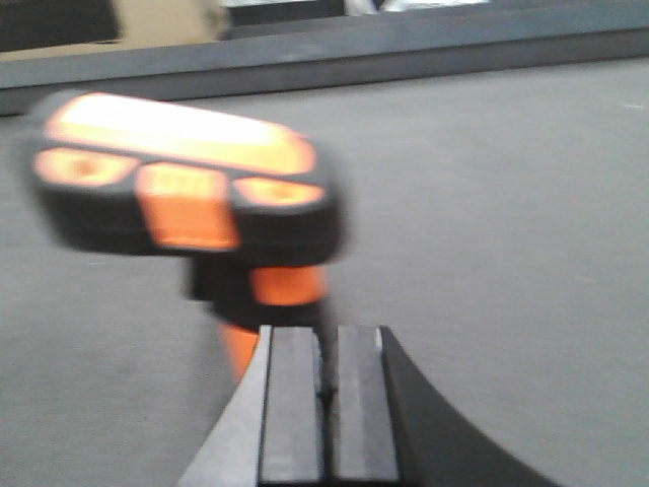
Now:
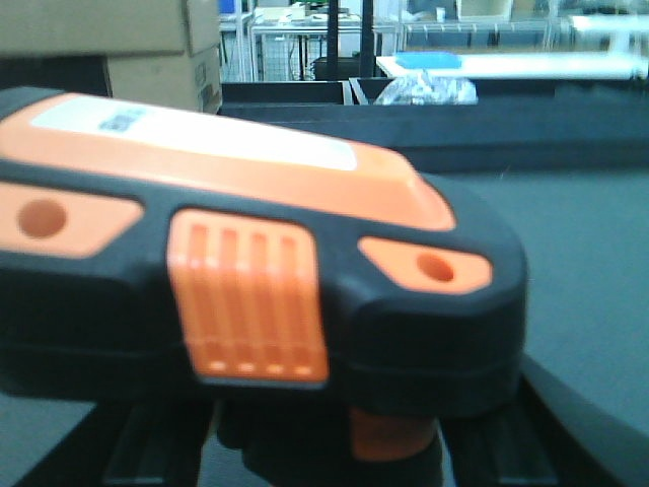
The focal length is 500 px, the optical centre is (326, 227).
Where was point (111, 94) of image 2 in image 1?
[120, 21]
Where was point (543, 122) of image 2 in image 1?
[533, 17]
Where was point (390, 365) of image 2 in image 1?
moved
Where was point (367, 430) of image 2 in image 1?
on the gripper
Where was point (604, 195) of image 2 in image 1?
[590, 84]
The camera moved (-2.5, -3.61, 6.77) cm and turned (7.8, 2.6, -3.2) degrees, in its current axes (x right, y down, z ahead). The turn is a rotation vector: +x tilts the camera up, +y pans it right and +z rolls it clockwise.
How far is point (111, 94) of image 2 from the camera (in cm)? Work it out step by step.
Match in image 1: (120, 21)
Lens distortion: small
With the camera's turn undone = (120, 21) rotated by (-7.8, -2.6, 3.2) degrees = (113, 82)
Parallax in y = 82 - 94 = -12 px
Pixels from centre = 82 - 227 = -145 px
Depth = (focal length × move down - pixels from centre × move ahead) / parallax = (500 × (-3.61) - (-145) × 6.77) / (-12) = (-1805 - (-981.65)) / (-12) = -823.35 / (-12) = 68.6 cm
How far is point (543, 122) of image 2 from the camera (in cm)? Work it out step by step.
Match in image 1: (533, 17)
Lens distortion: small
With the camera's turn undone = (533, 17) rotated by (-7.8, -2.6, 3.2) degrees = (507, 106)
Parallax in x = 507 - 543 = -36 px
Pixels from centre = 507 - 326 = 181 px
Depth = (focal length × move right - pixels from centre × move ahead) / parallax = (500 × (-2.5) - 181 × 6.77) / (-36) = (-1250 - 1225.37) / (-36) = -2475.37 / (-36) = 68.8 cm
